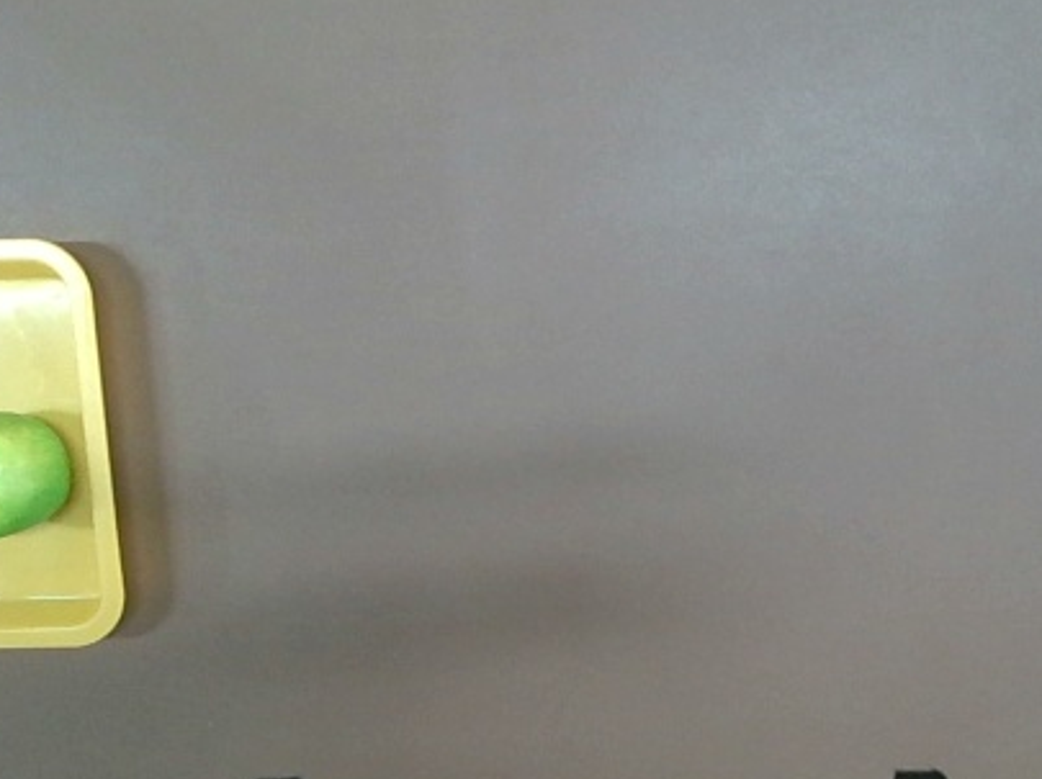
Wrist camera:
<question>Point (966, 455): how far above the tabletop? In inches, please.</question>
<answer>About 0.0in.</answer>
